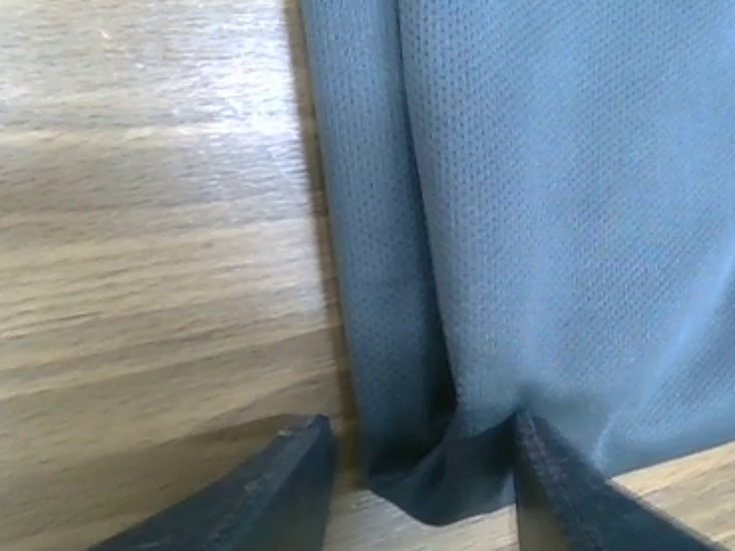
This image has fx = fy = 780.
Prompt: What is the depth value of point x=307, y=60 in cm?
Response: 14.4

Prompt: Tell me the distance from the camera to point x=136, y=28. I need it in cm.
Response: 13.3

Prompt: Are the camera and point x=30, y=213 separated by more than 8cm?
Response: yep

Prompt: Tell me the distance from the camera to point x=34, y=496. I need it in cm.
Response: 13.2

Prompt: dist point x=56, y=434 to point x=30, y=213 in cm?
Response: 3.6

Prompt: distance camera point x=190, y=108
I need it in cm.
Response: 13.7

Prompt: Tell me the distance from the viewpoint to point x=56, y=434. I need it in cm.
Response: 13.3

Prompt: Would you say point x=20, y=321 lies more than 32cm from where the camera is?
Response: nope

